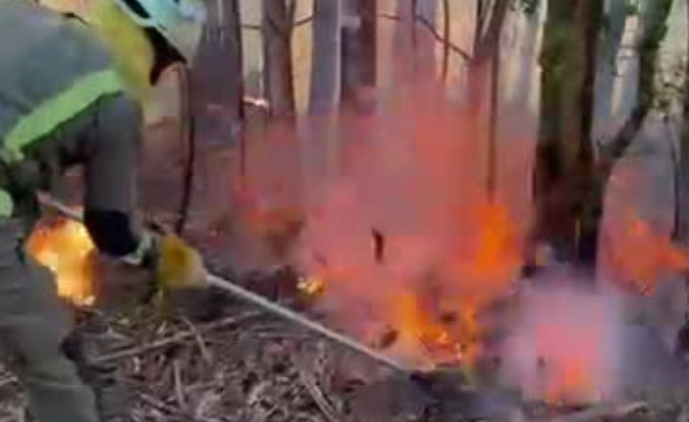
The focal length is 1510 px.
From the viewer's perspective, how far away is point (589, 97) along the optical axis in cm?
358

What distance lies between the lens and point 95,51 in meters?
2.51

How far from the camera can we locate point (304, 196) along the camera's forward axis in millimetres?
4114

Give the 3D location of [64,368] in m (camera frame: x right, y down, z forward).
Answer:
(-0.49, 0.27, 2.66)

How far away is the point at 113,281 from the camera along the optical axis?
3.72 meters

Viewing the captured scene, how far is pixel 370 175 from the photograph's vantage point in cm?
419

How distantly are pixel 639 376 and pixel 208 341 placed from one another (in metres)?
0.97

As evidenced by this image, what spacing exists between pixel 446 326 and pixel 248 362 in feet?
1.62

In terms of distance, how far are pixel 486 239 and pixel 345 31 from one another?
2.36 feet

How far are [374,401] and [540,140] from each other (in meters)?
0.81

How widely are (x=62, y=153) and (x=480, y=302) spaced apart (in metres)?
1.44

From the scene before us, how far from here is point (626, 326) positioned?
3.59 meters

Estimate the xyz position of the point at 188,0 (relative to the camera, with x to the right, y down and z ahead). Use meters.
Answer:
(-0.27, -0.36, 2.56)

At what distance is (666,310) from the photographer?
12.0 feet

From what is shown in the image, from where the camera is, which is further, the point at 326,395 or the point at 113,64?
the point at 326,395

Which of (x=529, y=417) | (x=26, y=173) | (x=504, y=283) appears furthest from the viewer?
(x=504, y=283)

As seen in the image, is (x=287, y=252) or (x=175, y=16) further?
(x=287, y=252)

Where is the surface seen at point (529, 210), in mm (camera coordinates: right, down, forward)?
(484, -3, 3948)

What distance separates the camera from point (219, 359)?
135 inches

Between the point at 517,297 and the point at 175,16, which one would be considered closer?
the point at 175,16

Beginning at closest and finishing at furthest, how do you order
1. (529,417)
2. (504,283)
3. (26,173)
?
1. (26,173)
2. (529,417)
3. (504,283)

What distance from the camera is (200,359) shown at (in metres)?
3.43

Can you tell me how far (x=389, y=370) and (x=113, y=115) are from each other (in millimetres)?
1075
